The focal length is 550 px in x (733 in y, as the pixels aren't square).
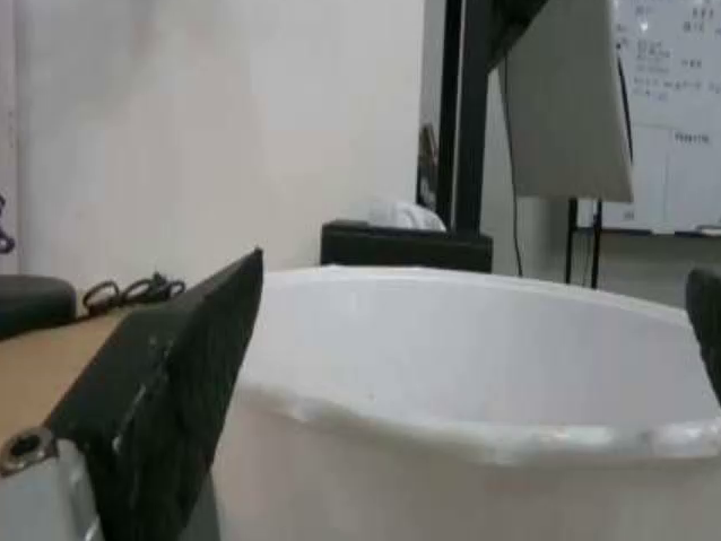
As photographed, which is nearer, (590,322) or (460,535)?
(460,535)

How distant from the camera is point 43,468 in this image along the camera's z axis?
0.246 ft

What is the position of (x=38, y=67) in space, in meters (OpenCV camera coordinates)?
(-0.415, -0.199, 0.776)

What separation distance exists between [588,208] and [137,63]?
234.5 centimetres

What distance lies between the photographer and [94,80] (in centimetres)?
77.3

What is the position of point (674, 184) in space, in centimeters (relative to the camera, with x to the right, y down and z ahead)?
(158.3, -32.9, 261.6)

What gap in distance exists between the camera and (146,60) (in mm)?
766

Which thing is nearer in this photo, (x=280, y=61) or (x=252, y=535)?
(x=252, y=535)

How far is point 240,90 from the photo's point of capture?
760 millimetres

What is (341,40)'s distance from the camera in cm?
74.4

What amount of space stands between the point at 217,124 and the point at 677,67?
100.30 inches

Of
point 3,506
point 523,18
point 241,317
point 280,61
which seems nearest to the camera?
point 3,506

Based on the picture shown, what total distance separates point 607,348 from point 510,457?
0.18 meters

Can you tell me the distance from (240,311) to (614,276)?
300.9 cm

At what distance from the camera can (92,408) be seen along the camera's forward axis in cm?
8.3

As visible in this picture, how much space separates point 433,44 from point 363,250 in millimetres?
2384

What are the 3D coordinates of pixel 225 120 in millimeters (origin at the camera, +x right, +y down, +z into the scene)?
(-177, -150, 764)

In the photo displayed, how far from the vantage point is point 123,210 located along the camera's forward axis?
78.3 centimetres

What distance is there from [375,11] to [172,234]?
353 millimetres

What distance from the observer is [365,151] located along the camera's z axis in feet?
2.47

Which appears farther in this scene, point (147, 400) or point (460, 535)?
point (460, 535)

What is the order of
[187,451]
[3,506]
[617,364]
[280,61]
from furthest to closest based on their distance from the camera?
[280,61], [617,364], [187,451], [3,506]

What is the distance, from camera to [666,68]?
99.86 inches
